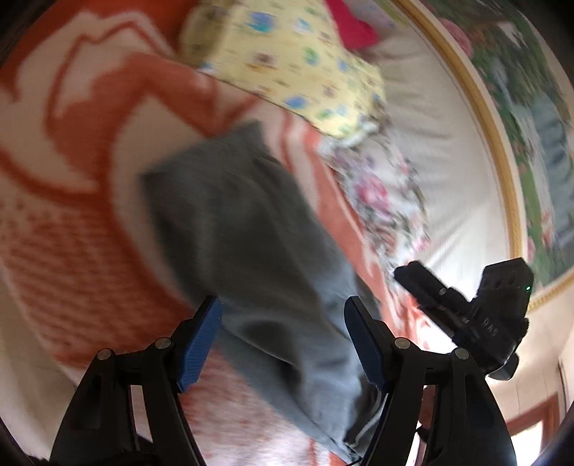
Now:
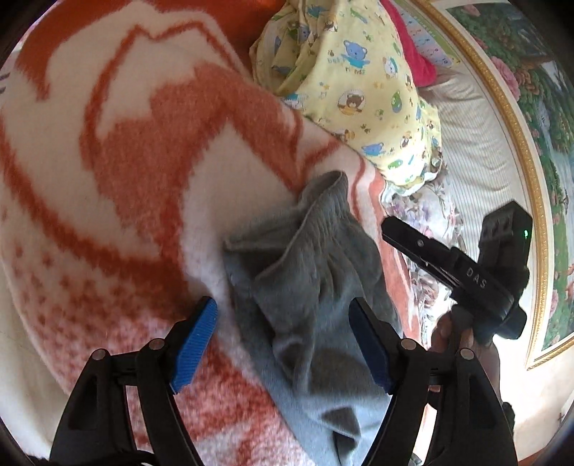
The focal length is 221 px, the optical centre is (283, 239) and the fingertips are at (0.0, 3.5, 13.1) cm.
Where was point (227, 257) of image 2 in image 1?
[146, 187]
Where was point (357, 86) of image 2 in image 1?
[266, 47]
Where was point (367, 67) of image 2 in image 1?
[274, 30]
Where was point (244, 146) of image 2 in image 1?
[164, 108]
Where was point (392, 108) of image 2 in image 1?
[306, 61]
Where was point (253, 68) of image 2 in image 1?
[179, 50]
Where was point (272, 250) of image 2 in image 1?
[185, 177]
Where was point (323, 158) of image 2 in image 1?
[243, 113]
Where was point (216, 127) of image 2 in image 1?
[139, 98]
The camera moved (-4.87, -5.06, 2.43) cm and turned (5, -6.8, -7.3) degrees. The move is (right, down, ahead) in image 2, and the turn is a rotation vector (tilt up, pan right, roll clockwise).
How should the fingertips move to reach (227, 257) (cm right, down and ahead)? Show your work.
Match in image 1: (146, 187)
Lens distortion: too large to triangulate
Estimated depth ≈ 13.3 cm
Right of the camera = (x - centre x) · depth / focal length = (227 - 283) · 13.3 / 221 = -3.4 cm
Down from the camera = (y - centre y) · depth / focal length = (257 - 239) · 13.3 / 221 = 1.1 cm
Offset = (right, down, depth) - fingertips = (-3.4, 1.1, 13.3) - (0.0, 3.5, 13.1) = (-3.4, -2.4, 0.2) cm
Between the fingers? no
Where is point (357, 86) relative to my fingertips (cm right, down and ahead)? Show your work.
Match in image 1: (266, 47)
Lens distortion: too large to triangulate
Estimated depth ≈ 18.2 cm
Right of the camera ≈ 7.9 cm
Down from the camera ≈ -16.0 cm
Offset = (right, down, depth) - fingertips = (7.9, -16.0, 18.2) - (0.0, 3.5, 13.1) = (7.9, -19.5, 5.1) cm
Between the fingers? no
